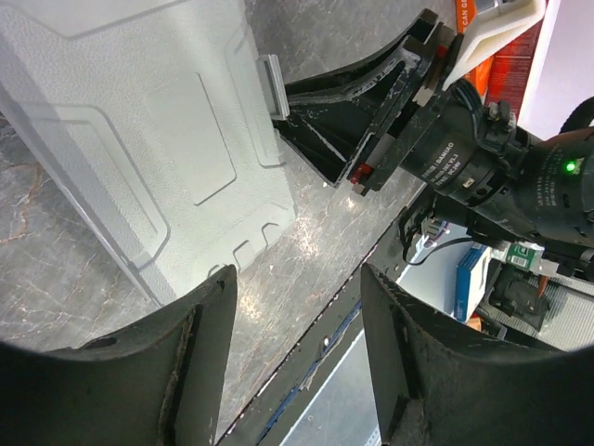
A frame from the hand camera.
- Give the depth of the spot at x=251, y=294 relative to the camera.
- approx. 334 mm
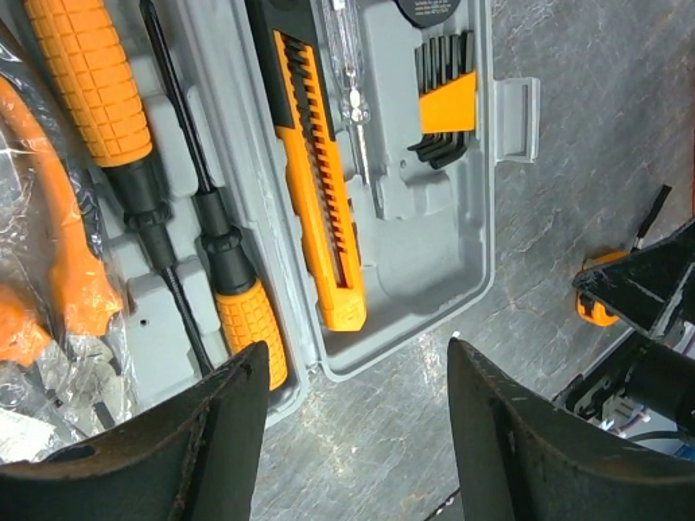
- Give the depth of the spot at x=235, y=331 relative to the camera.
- approx. 220 mm
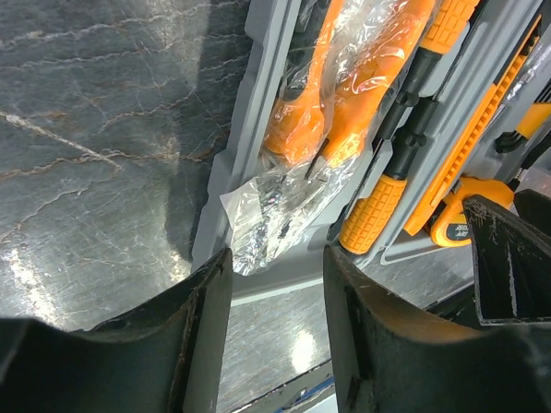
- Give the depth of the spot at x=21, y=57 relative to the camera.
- approx. 96 mm
